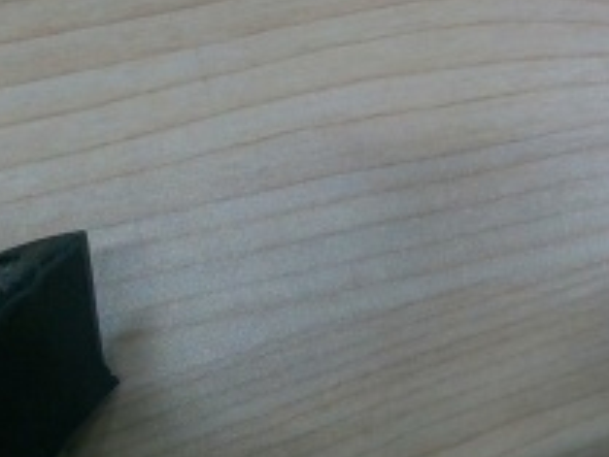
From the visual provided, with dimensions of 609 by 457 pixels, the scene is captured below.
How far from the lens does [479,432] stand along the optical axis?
0.09 m

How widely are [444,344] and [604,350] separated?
25mm

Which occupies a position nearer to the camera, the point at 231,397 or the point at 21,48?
the point at 231,397

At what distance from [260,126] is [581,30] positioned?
66 mm

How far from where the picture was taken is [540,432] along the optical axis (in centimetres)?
9.0

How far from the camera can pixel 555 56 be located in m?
0.12

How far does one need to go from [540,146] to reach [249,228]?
53 millimetres

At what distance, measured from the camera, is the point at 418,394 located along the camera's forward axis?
9.4 cm

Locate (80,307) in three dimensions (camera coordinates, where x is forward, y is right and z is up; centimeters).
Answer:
(8.2, -2.8, -1.0)

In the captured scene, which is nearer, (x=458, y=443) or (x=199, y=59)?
(x=458, y=443)

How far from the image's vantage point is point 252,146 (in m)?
0.11

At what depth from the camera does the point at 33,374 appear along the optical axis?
0.07m

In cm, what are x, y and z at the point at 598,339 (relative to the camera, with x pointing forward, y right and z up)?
(9.5, 4.6, -1.7)

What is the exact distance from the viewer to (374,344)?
9.7 cm

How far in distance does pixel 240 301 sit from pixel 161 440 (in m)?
0.02

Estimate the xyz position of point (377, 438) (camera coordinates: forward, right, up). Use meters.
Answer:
(0.091, 0.011, -0.031)

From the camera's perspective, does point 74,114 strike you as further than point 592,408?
Yes

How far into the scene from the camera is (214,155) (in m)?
0.11

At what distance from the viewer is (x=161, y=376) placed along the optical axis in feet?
0.32

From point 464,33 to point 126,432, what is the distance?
0.09m
